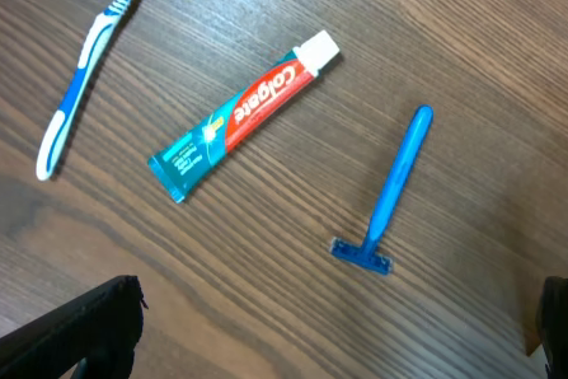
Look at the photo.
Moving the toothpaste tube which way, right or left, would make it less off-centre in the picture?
Right
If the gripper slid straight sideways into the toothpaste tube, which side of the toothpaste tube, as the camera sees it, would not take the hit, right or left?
Left
